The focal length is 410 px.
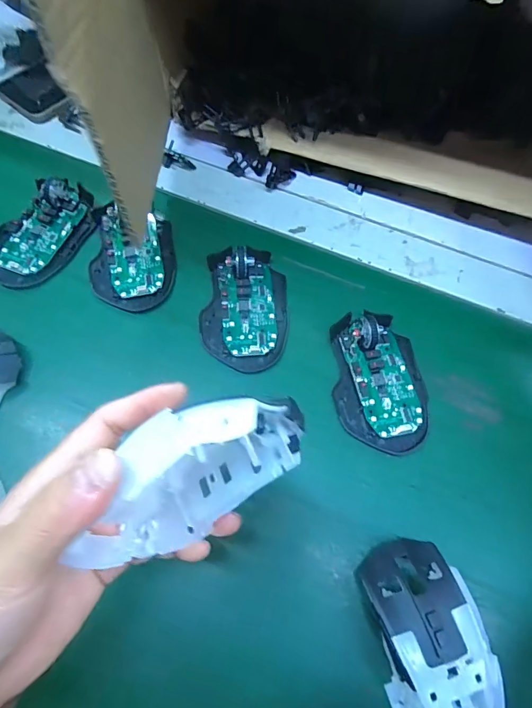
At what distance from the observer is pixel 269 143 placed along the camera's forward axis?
1.337 ft

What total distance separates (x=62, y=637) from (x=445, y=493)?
10.42 inches

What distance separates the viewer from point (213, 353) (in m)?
0.337

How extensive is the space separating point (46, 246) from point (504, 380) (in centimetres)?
42.1

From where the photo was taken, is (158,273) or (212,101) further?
(212,101)

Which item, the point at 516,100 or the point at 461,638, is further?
the point at 516,100

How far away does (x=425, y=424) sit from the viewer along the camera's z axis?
1.047 feet

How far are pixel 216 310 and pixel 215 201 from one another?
0.128m

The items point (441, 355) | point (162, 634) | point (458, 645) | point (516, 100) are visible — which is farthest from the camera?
point (516, 100)

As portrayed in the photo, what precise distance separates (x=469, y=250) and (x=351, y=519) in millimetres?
276

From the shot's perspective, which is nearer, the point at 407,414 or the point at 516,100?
the point at 407,414

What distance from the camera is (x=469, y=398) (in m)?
0.336

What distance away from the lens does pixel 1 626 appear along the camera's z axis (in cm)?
14.1

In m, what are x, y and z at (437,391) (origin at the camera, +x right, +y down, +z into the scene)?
(0.142, 0.031, 0.336)

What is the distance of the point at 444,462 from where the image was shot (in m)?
0.317

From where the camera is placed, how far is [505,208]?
39.9 cm

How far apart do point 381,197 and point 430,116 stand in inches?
3.27

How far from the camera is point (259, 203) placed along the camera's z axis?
1.344ft

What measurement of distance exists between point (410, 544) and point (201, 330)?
22.5cm

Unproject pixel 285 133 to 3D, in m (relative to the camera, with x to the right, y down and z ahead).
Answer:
(0.020, -0.219, 0.403)

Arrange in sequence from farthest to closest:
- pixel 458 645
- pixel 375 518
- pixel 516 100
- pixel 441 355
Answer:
pixel 516 100 > pixel 441 355 > pixel 375 518 > pixel 458 645

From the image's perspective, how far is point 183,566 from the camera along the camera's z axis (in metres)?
0.290

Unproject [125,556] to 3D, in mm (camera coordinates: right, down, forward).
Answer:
(-67, 96, 193)
